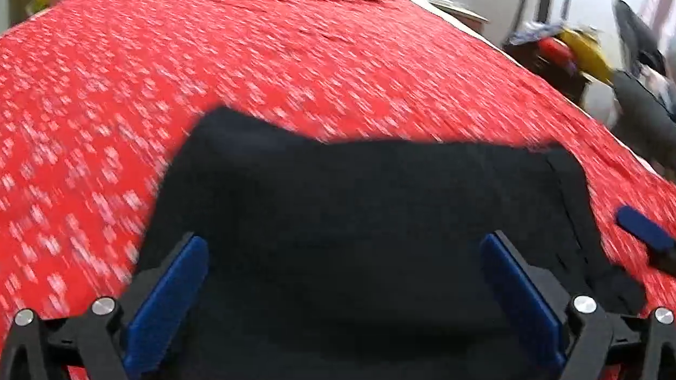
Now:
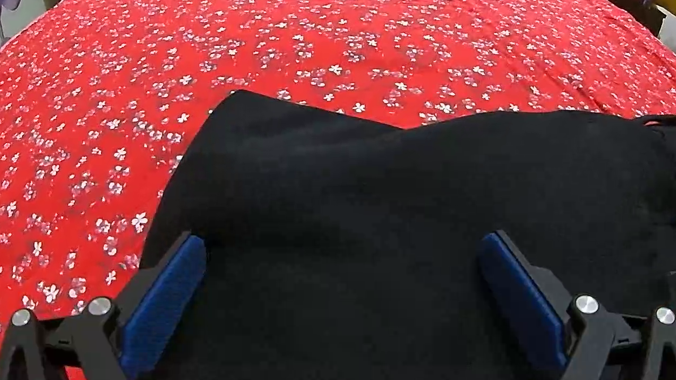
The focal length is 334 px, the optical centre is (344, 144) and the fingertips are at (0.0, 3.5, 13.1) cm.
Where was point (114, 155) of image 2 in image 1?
[107, 154]
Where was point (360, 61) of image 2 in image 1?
[301, 110]
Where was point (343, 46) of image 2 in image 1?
[289, 98]
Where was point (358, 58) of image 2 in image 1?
[299, 108]
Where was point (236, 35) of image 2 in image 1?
[203, 77]
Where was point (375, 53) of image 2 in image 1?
[313, 105]
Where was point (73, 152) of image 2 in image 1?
[67, 146]
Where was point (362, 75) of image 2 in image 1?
[302, 121]
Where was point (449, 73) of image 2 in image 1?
[369, 124]
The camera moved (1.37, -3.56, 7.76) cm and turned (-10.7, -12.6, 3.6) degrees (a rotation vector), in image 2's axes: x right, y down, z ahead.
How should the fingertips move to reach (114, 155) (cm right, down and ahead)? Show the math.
In image 1: (107, 154)
Lens distortion: too large to triangulate
Depth ≈ 19.8 cm
Right of the camera ≈ -16.5 cm
Down from the camera ≈ 0.8 cm
Offset = (right, down, depth) - fingertips = (-16.5, 0.8, 19.8) - (0.0, 3.5, 13.1) = (-16.5, -2.7, 6.7) cm
Between the fingers? no
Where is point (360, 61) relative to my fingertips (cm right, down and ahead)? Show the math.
In image 1: (301, 110)
Lens distortion: small
With the camera's turn undone = (301, 110) rotated by (10.7, 12.6, -3.6) degrees = (371, 46)
Parallax in y = 46 - 61 = -15 px
Pixels from centre = 46 - 144 = -98 px
Depth = (focal length × move down - pixels from centre × move ahead) / parallax = (334 × (-3.56) - (-98) × 7.76) / (-15) = (-1189.04 - (-760.48)) / (-15) = -428.56 / (-15) = 28.6 cm
Right of the camera ≈ 1.4 cm
Down from the camera ≈ -7.3 cm
Offset = (right, down, depth) - fingertips = (1.4, -7.3, 28.6) - (0.0, 3.5, 13.1) = (1.4, -10.8, 15.5) cm
Between the fingers? no
